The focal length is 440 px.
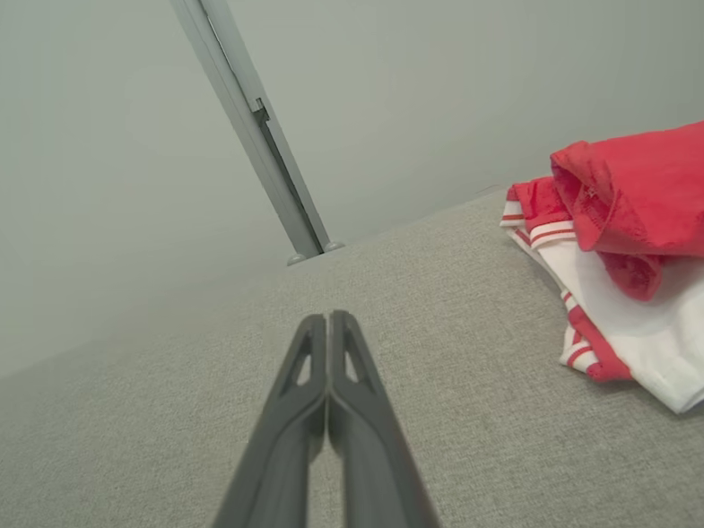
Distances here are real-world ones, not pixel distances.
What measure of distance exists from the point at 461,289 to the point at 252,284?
0.22m

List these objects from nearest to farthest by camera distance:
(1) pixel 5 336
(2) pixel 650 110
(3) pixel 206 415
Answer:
(3) pixel 206 415, (2) pixel 650 110, (1) pixel 5 336

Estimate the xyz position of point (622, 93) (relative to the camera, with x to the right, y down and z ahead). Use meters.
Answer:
(0.395, -0.249, 0.678)

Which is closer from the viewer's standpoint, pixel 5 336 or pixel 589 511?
pixel 589 511

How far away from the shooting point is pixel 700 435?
0.560 ft

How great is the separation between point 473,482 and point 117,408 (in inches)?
10.51

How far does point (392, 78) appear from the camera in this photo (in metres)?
0.66

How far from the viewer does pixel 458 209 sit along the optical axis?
0.43 metres

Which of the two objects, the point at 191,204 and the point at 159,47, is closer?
the point at 159,47

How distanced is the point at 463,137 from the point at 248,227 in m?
0.38

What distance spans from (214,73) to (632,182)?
0.60 metres

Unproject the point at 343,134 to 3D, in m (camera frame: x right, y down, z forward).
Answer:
(-0.015, -0.202, 0.693)

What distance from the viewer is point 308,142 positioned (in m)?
0.70

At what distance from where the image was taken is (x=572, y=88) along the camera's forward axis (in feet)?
2.21

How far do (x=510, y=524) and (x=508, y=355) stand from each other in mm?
89

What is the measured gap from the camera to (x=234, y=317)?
14.92 inches

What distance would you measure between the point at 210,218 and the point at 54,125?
0.915 feet

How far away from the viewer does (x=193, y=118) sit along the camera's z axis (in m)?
0.68

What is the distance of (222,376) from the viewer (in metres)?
0.30

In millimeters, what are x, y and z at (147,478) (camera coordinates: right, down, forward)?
(-120, 125, 242)

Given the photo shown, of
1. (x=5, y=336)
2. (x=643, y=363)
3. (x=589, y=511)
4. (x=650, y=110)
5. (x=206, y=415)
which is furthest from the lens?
(x=5, y=336)

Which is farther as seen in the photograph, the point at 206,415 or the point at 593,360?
the point at 206,415

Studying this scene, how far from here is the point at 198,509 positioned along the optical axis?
213 mm
